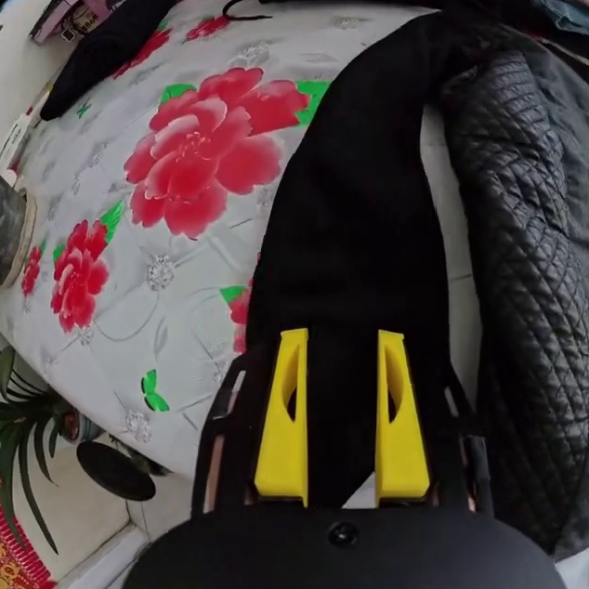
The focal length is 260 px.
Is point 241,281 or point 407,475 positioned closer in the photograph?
point 407,475

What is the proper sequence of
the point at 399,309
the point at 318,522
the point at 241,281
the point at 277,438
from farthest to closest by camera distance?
1. the point at 241,281
2. the point at 399,309
3. the point at 277,438
4. the point at 318,522

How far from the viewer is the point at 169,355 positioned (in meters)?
0.193

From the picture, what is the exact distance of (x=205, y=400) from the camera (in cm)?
17.9

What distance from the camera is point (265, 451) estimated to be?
0.066m

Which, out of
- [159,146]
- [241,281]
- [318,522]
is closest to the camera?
[318,522]

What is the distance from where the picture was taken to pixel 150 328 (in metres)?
0.202

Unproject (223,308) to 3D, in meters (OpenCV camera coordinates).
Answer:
(-0.052, 0.009, 0.188)

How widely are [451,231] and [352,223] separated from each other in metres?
0.071

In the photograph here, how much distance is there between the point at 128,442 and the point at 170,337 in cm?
12.1

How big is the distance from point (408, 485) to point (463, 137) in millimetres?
192

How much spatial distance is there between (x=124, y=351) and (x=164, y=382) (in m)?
0.054

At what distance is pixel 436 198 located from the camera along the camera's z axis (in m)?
0.165

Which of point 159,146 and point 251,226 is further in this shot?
point 159,146

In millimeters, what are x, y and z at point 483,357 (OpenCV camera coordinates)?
(117, 37, 131)

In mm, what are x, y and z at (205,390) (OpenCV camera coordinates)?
(-68, 68, 180)

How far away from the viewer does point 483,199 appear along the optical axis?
12.2 cm

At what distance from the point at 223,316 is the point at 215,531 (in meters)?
0.153

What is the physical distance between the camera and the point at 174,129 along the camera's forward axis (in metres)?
0.230

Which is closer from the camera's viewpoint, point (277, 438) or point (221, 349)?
point (277, 438)

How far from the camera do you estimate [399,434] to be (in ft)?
0.211

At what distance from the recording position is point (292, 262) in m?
0.176

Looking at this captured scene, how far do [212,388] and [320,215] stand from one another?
0.144 m
